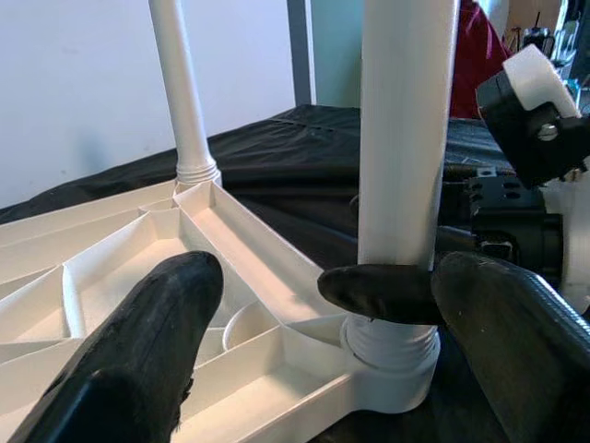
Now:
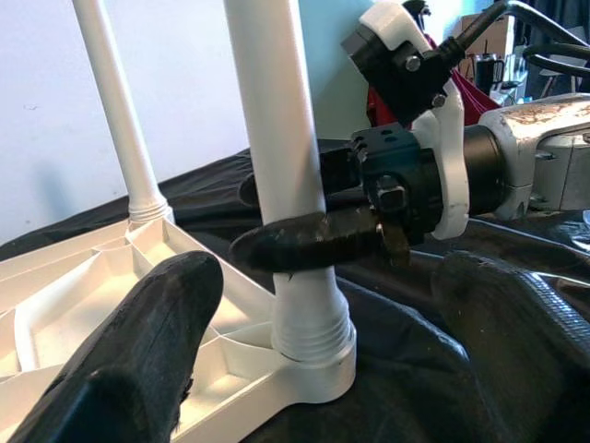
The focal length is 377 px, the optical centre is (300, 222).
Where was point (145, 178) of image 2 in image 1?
[196, 139]
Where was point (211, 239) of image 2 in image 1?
[257, 210]
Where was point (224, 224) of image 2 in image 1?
[270, 196]
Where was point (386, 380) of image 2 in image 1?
[463, 397]
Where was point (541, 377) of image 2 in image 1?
on the gripper
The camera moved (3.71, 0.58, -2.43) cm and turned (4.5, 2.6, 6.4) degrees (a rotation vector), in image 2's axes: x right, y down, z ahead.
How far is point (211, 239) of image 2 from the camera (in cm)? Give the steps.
Same point in image 1: (257, 210)
Lens distortion: small
Corrected for the turn = (257, 210) rotated by (-4.5, -2.6, -6.4) degrees = (240, 245)
Parallax in x = 240 - 211 = 29 px
Pixels from centre = 240 - 300 = -60 px
Depth = (focal length · move right - pixels from centre · move ahead) / parallax = (377 · 3.71 - (-60) · (-2.43)) / 29 = (1398.67 - 145.8) / 29 = 1252.87 / 29 = 43.2 cm
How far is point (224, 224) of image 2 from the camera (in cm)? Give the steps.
Same point in image 1: (270, 196)
Lens distortion: small
Corrected for the turn = (270, 196) rotated by (-4.5, -2.6, -6.4) degrees = (252, 230)
Parallax in x = 252 - 224 = 28 px
Pixels from centre = 252 - 300 = -48 px
Depth = (focal length · move right - pixels from centre · move ahead) / parallax = (377 · 3.71 - (-48) · (-2.43)) / 28 = (1398.67 - 116.64) / 28 = 1282.03 / 28 = 45.8 cm
